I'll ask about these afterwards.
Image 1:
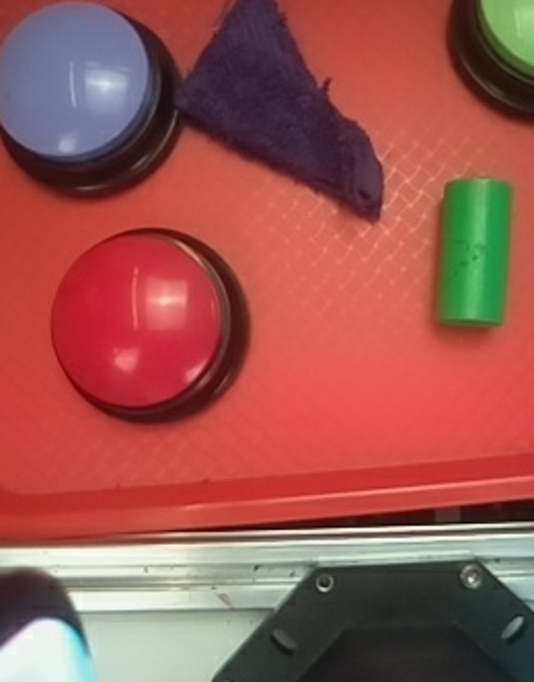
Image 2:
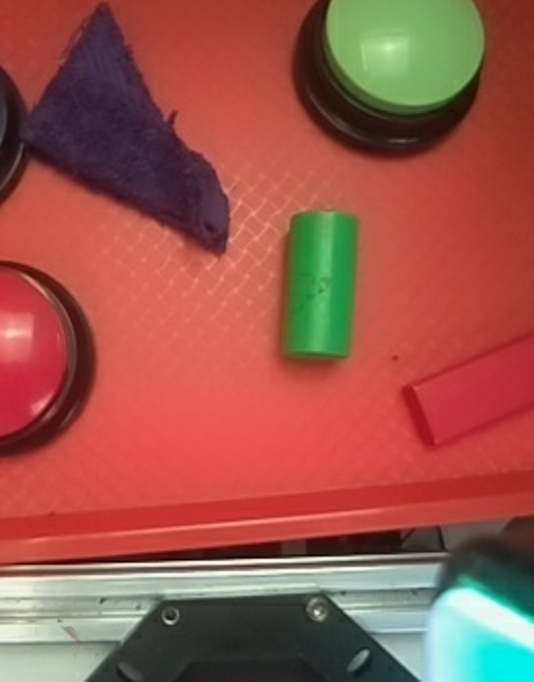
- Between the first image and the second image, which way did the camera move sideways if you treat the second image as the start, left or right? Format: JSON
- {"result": "left"}
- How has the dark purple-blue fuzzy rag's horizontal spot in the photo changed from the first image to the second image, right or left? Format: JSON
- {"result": "left"}
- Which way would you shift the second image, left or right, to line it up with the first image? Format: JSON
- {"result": "right"}
